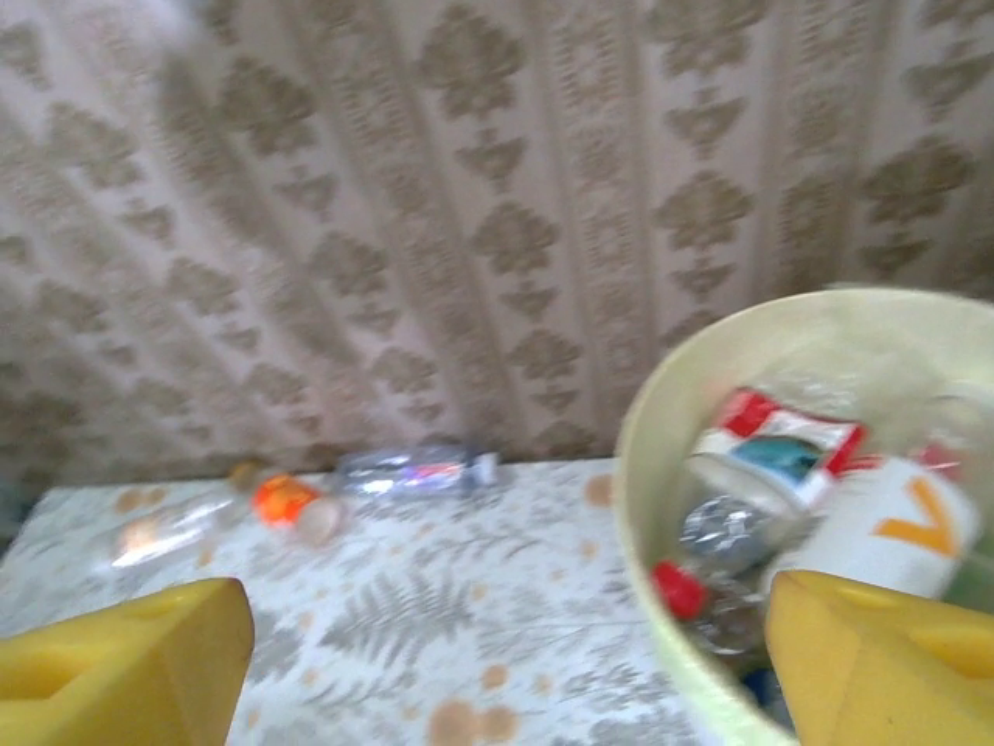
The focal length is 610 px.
Query: Which side of the gripper, left or right, faces away from the red-capped bottle @ (679, 591) in the camera image?
Result: left
Query: If the red-capped bottle @ (679, 591) were slid right in the camera's view with the gripper held still, would the two get closer?
Result: no
Query: Sorting the image centre and the cream bin @ (653, 467) by x ascending, which comes first, the centre or the object?
Result: the centre
Query: Suppose a fan blew on the red-and-teal labelled bottle @ (778, 451) from the side that faces the centre of the picture. Which way would it get pushed, right or left?
Result: right
